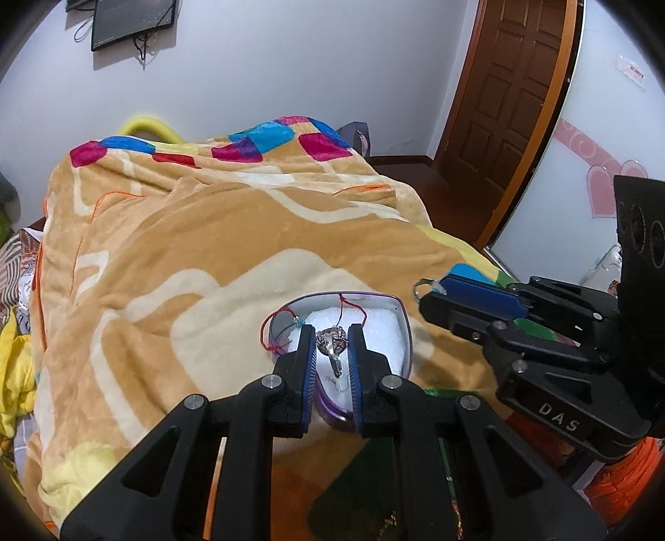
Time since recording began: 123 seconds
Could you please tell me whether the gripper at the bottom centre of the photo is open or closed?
Slightly open
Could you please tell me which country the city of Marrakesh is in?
Marrakesh is in Morocco.
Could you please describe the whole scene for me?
A room with pale walls has a large tan patterned blanket spread out across the middle, with a brown door in the background. A purple-rimmed container with a white lining sits on the blanket, and an ornate silver ring is seen between the fingers of a black gripper. Another black gripper, marked DAS, reaches in from the right.
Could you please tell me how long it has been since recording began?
123 seconds
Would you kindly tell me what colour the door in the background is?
The door is dark brown.
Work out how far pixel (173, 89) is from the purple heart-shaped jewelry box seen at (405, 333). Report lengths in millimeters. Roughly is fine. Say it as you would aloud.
One thousand two hundred ninety-four millimetres.
